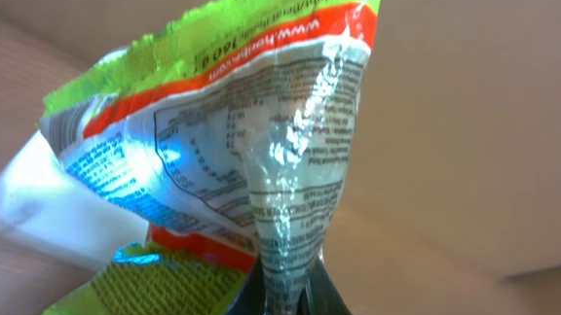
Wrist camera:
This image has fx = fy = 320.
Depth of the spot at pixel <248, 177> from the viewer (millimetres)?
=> 73 millimetres
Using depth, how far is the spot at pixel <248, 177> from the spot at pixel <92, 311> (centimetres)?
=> 9.0 centimetres
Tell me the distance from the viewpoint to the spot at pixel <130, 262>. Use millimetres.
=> 121 millimetres
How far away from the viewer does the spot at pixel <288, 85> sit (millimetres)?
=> 72 millimetres
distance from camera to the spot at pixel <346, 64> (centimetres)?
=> 7.3 centimetres
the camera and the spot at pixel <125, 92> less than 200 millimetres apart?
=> yes
